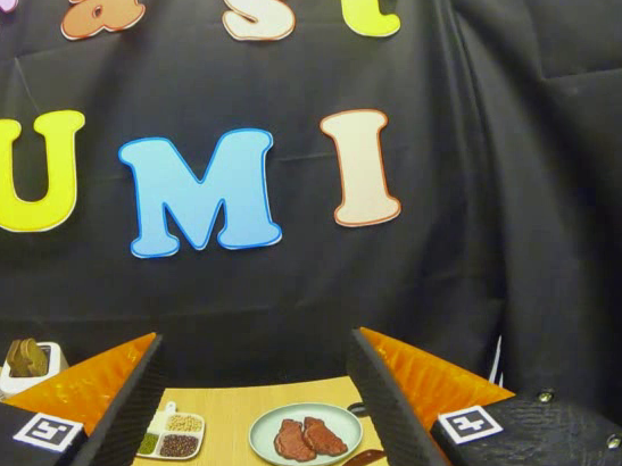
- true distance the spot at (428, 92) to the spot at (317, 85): 305 millimeters.
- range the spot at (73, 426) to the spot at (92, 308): 859 millimeters.
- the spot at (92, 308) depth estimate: 767 millimeters.
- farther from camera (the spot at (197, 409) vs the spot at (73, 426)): The spot at (197, 409).
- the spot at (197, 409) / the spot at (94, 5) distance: 1142 millimeters.
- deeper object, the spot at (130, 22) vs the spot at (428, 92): The spot at (428, 92).
